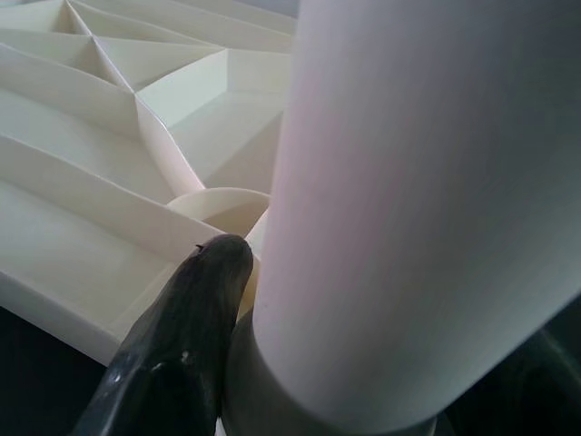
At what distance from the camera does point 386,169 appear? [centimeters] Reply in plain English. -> Point 386,169 lies at roughly 4.6 centimeters from the camera.
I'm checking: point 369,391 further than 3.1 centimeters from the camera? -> yes
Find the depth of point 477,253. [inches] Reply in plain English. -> Point 477,253 sits 1.9 inches from the camera.
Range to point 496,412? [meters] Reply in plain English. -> Point 496,412 appears at a camera distance of 0.060 meters.
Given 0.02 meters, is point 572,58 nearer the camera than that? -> no
